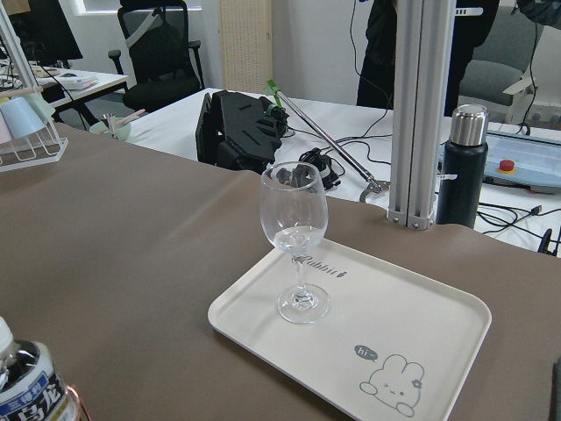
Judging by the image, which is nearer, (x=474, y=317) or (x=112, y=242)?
(x=474, y=317)

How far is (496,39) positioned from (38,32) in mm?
2174

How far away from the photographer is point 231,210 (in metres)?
0.752

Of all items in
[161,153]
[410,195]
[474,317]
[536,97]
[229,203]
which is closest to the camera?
[474,317]

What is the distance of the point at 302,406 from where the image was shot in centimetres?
42.5

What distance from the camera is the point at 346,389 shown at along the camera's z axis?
43.3 centimetres

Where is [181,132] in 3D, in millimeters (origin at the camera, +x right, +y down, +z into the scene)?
(-340, -259, 1372)

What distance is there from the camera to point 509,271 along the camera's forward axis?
0.551 metres

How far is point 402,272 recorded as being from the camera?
561 millimetres

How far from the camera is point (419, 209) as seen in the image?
0.624 metres

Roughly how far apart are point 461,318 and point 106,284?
50.2cm

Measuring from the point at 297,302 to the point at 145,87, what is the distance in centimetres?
276.6

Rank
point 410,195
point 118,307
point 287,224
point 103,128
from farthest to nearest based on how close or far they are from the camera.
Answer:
point 103,128 → point 410,195 → point 118,307 → point 287,224

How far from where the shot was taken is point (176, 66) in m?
3.125

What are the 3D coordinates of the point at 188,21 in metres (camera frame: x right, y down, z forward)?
(-0.708, -1.420, 3.064)

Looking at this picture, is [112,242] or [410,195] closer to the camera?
[410,195]

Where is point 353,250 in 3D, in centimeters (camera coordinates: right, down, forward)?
(10.8, 6.2, 60.9)

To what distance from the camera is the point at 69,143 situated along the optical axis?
112.6 centimetres

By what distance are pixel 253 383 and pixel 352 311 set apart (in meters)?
0.154

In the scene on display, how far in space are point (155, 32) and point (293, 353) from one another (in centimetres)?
306.9

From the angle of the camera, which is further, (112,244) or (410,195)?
(112,244)

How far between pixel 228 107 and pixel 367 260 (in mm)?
594

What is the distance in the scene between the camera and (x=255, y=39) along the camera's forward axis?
8.735 feet
